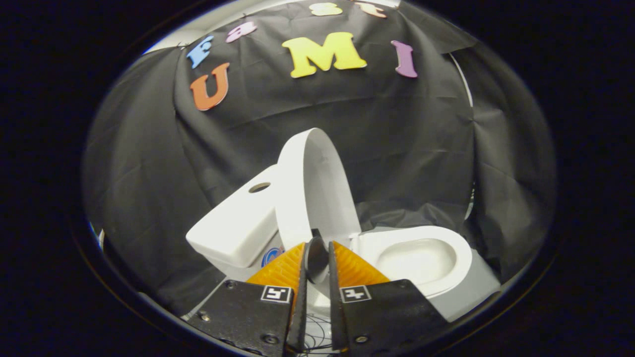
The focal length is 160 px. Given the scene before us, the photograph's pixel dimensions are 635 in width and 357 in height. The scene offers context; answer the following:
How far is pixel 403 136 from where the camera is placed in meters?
0.816

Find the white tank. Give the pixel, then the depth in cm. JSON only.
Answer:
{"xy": [238, 223], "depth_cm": 18.3}

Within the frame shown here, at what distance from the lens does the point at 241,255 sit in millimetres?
142

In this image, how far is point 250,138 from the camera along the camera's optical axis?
0.825 metres

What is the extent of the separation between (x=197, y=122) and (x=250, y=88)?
1.416 feet

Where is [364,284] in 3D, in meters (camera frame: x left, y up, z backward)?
(-0.026, -0.072, -0.074)

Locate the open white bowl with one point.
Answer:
(421,257)

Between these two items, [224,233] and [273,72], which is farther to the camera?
[273,72]

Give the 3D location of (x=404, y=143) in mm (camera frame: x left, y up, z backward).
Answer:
(-485, 254, -834)

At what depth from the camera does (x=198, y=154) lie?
0.805 meters

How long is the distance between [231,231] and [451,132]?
112.9cm

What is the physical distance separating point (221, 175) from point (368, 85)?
108.1 cm

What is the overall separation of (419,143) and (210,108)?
1301mm

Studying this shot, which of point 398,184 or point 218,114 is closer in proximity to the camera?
point 218,114

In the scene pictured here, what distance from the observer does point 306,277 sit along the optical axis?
0.088m

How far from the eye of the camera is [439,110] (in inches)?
26.12

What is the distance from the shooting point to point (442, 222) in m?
0.868

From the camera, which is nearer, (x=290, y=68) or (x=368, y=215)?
(x=290, y=68)

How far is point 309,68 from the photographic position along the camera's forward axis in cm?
62.7
